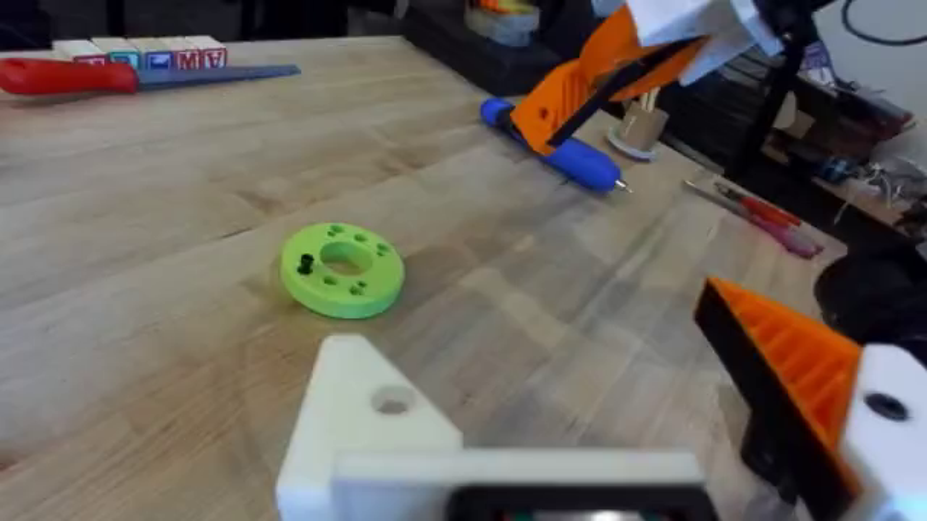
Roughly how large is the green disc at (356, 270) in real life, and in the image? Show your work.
True size ≈ 8.6 cm
Edges: (281, 270), (403, 270)
Size in pixels = 403 − 281 = 122 px
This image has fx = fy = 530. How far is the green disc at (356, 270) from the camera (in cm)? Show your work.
Depth = focal length × true size / size in pixels = 530 × 8.6 / 122 = 37.4 cm
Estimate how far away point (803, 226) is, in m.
0.78
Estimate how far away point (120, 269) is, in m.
0.34
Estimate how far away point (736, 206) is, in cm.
76.4
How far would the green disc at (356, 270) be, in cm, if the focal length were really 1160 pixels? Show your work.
Depth = focal length × true size / size in pixels = 1160 × 8.6 / 122 = 81.8 cm
